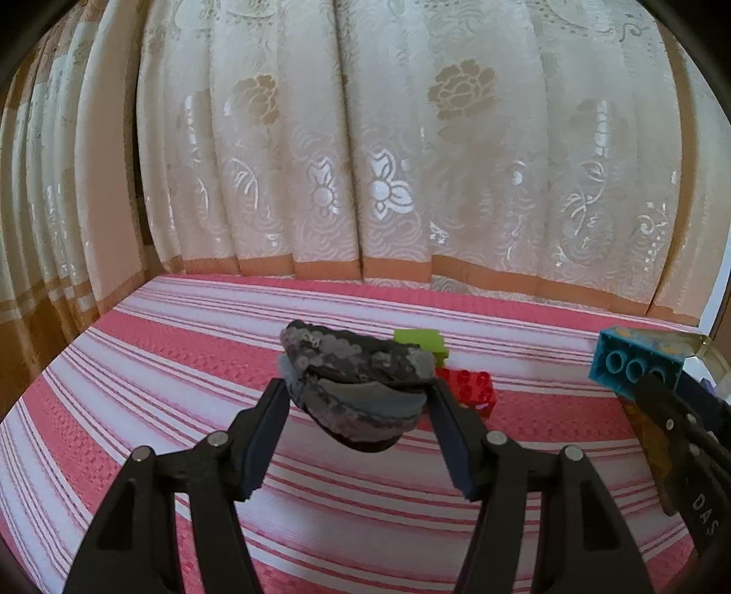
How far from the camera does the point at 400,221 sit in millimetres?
315

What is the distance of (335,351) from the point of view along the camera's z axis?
10.6 cm

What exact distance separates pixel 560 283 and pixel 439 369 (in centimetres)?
27.0

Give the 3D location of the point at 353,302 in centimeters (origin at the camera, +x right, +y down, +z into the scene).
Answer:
(-0.5, -1.2, 33.8)

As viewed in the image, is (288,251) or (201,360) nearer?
(201,360)

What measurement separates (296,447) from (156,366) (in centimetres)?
18.0

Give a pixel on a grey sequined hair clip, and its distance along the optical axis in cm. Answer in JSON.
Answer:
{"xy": [357, 382], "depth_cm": 9.7}

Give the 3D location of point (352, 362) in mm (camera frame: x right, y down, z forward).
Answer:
(-2, 19, 105)

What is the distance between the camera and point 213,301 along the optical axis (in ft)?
1.12

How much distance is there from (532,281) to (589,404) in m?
0.20

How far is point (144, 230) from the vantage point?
0.40 m

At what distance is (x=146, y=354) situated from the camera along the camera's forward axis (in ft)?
0.80

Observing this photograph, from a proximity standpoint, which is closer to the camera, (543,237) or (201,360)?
(201,360)

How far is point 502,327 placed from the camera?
29.0 cm

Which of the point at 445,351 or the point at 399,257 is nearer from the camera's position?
the point at 445,351

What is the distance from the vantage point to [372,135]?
0.26 meters

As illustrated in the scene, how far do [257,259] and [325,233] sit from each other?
12.1 cm

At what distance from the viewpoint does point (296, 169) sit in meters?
0.30
